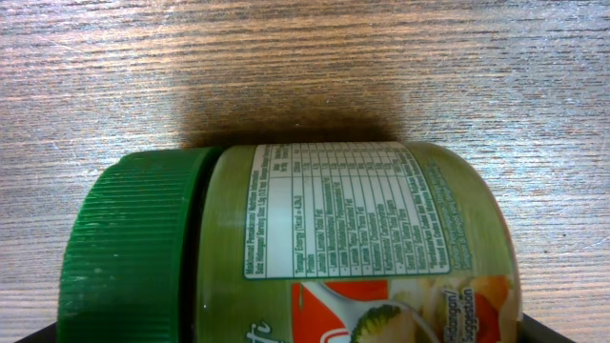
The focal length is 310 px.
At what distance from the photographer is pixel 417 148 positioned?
8.5cm

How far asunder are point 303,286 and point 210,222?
0.02 meters

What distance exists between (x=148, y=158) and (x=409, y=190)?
0.07 meters

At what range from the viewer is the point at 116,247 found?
0.06 m

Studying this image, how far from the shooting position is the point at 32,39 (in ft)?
0.27

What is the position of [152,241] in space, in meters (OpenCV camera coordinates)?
(-0.031, 0.015, 0.064)

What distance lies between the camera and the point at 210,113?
95 mm

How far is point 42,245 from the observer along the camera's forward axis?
5.21 inches

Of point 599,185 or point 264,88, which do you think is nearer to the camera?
point 264,88

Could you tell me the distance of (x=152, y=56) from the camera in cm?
8.5

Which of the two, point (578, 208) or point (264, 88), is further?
point (578, 208)

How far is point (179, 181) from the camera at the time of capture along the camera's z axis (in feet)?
0.24

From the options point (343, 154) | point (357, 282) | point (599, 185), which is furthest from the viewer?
point (599, 185)

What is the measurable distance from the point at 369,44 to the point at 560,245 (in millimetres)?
128

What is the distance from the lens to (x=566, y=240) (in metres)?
0.13

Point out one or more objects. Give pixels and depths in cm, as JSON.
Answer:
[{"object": "jar", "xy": [333, 237], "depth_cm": 6.5}]

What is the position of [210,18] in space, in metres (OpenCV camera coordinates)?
(-0.024, -0.039, 0.079)

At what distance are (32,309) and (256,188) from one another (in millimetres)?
176
